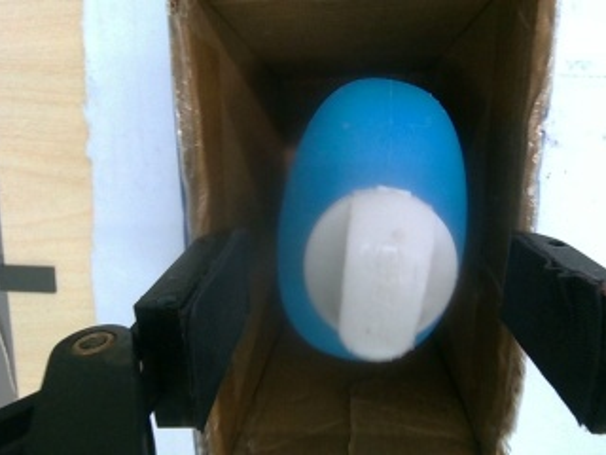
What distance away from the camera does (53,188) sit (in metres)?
0.321

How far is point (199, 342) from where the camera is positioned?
7.1cm

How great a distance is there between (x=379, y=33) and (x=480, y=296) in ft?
0.353

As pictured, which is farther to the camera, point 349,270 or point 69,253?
point 69,253

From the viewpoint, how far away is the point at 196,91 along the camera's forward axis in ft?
0.387

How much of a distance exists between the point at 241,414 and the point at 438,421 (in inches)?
2.83

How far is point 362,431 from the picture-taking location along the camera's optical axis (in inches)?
5.74

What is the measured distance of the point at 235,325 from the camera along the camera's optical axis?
9.0cm

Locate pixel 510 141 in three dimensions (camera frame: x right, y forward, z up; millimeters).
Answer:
(61, 117, 25)

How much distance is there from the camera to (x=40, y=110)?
0.313 metres

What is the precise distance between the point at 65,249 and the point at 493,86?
0.320 metres

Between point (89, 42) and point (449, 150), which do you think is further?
point (89, 42)

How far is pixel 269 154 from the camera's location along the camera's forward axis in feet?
0.693

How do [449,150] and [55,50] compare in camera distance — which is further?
[55,50]

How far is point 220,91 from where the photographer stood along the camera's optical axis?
0.140 meters

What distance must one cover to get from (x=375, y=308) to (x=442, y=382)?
0.108 meters

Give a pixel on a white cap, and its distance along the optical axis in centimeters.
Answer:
[383, 275], 7.9 centimeters

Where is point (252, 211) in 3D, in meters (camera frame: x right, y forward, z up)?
(-0.020, 0.174, 0.007)
